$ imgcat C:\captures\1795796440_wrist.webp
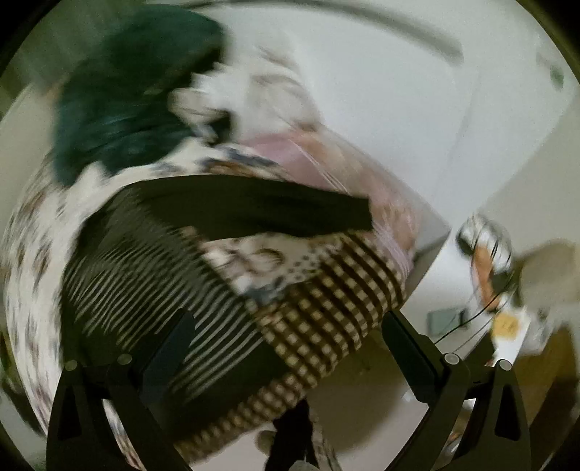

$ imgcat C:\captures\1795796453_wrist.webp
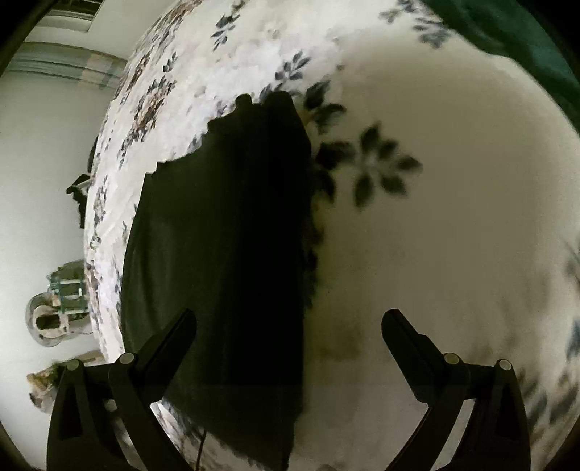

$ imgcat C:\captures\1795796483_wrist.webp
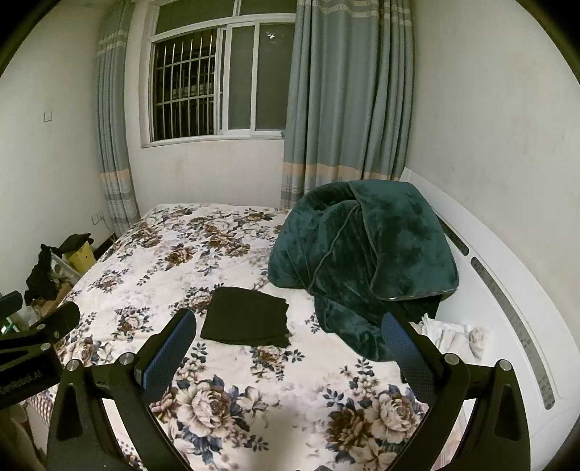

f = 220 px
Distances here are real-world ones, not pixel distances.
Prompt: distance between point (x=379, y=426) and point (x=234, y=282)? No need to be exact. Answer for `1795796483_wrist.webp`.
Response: 0.85 meters

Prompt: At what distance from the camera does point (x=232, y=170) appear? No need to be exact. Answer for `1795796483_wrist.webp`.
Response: 1.66 meters

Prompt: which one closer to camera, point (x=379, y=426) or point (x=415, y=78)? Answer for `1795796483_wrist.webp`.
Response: Point (x=379, y=426)

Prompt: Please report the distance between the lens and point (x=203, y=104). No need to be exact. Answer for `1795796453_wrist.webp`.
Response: 0.25 meters

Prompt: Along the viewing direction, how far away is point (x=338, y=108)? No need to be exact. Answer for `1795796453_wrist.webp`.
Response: 0.16 meters

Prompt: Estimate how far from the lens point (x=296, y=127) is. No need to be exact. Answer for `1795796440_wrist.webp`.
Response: 0.48 meters

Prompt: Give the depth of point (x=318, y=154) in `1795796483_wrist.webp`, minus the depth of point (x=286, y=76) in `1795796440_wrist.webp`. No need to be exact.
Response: 1.14 meters

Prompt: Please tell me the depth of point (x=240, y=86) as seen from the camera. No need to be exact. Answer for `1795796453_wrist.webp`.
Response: 0.22 meters

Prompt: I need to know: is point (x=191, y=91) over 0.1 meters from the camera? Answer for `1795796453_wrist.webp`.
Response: Yes

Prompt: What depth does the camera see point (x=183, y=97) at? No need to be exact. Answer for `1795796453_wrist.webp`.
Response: 0.28 meters

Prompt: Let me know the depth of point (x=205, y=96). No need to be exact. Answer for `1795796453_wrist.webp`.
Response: 0.25 meters

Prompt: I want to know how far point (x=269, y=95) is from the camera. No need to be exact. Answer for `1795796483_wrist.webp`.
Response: 1.44 meters

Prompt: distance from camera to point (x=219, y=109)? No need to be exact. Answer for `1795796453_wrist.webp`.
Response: 0.23 meters

